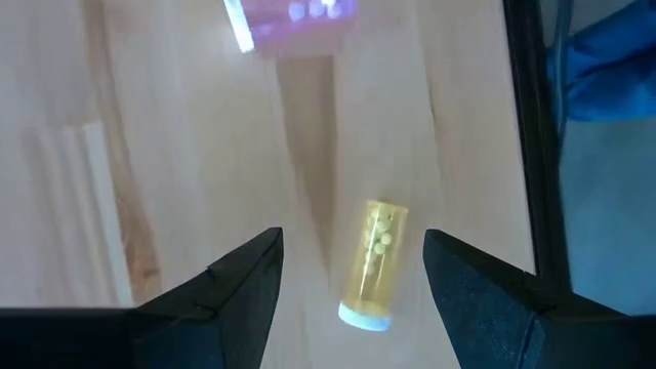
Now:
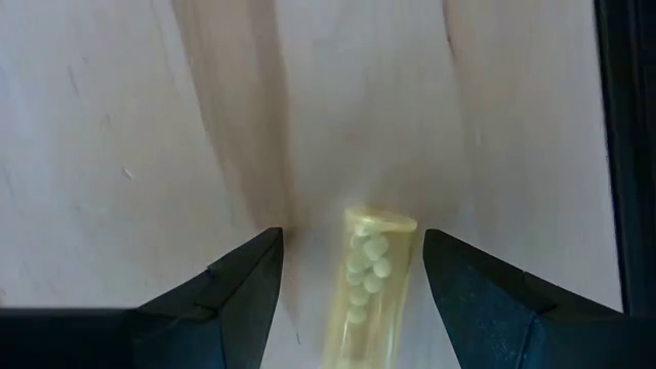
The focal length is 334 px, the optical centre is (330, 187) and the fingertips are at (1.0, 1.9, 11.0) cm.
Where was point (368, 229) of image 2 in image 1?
[379, 211]
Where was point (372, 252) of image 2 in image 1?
[381, 228]
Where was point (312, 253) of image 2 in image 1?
[343, 225]
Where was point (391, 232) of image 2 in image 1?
[392, 214]
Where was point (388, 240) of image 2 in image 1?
[391, 221]
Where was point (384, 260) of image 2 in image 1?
[387, 234]
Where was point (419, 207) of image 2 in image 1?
[411, 201]
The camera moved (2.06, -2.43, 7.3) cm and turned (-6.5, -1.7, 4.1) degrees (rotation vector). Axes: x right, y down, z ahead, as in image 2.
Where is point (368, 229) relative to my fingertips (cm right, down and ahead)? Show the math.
In image 1: (379, 211)
Lens distortion: small
With the camera's turn undone = (379, 211) rotated by (6.5, 1.7, -4.1) degrees = (389, 169)
Disparity in y = 169 - 229 = -60 px
Pixels from centre = 169 - 187 = -18 px
Depth = (focal length · move down - pixels from centre · move ahead) / disparity = (334 · (-2.43) - (-18) · 7.3) / (-60) = (-811.62 - (-131.4)) / (-60) = -680.22 / (-60) = 11.3 cm
Right of the camera = (x - centre x) · depth / focal length = (368 - 330) · 11.3 / 334 = 1.3 cm
Down from the camera = (y - centre y) · depth / focal length = (229 - 187) · 11.3 / 334 = 1.4 cm
From the fingertips = (right, down, depth) - fingertips = (1.3, 1.4, 11.3) - (1.0, 1.9, 11.0) = (0.3, -0.5, 0.3) cm
Is that point where the fingertips would close? yes
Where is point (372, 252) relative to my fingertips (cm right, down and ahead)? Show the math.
In image 1: (381, 228)
Lens distortion: small
With the camera's turn undone = (381, 228) rotated by (6.5, 1.7, -4.1) degrees = (392, 186)
Disparity in y = 186 - 252 = -66 px
Pixels from centre = 186 - 187 = -1 px
Depth = (focal length · move down - pixels from centre · move ahead) / disparity = (334 · (-2.43) - (-1) · 7.3) / (-66) = (-811.62 - (-7.3)) / (-66) = -804.32 / (-66) = 12.2 cm
Right of the camera = (x - centre x) · depth / focal length = (372 - 330) · 12.2 / 334 = 1.5 cm
Down from the camera = (y - centre y) · depth / focal length = (252 - 187) · 12.2 / 334 = 2.4 cm
From the fingertips = (right, down, depth) - fingertips = (1.5, 2.4, 12.2) - (1.0, 1.9, 11.0) = (0.5, 0.5, 1.2) cm
Is that point where the fingertips would close? maybe
